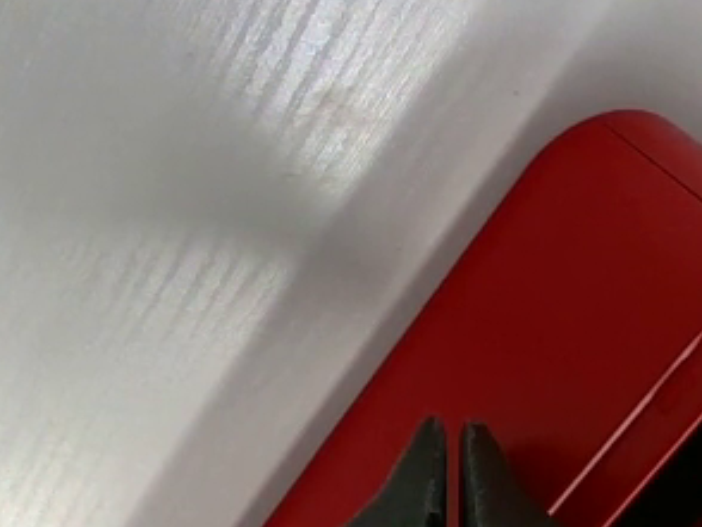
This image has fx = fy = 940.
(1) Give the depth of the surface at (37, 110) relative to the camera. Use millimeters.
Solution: 132 millimeters
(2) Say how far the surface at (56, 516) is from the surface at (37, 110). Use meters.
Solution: 0.075 meters
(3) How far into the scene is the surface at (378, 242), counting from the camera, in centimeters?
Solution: 16.2 centimeters
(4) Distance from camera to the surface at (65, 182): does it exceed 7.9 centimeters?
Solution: yep
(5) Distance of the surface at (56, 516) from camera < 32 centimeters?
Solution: yep
